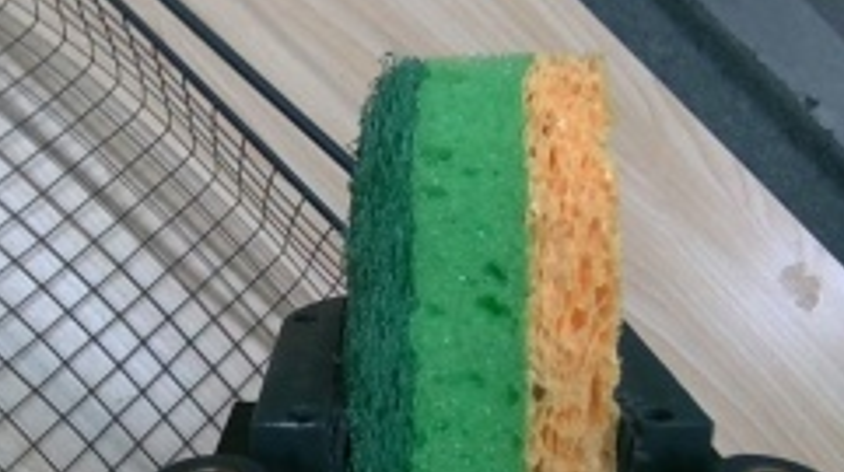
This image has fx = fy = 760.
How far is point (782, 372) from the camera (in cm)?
36.7
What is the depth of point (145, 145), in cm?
29.9
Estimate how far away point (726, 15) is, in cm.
130.8
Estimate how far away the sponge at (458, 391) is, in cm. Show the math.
Real size ≈ 2.5 cm
Edges: (349, 389), (612, 396)
Apparent size = √((612 - 349)² + (396 - 389)²) = 263 px
Depth = focal length · real size / apparent size = 760 · 2.5 / 263 = 7.2 cm
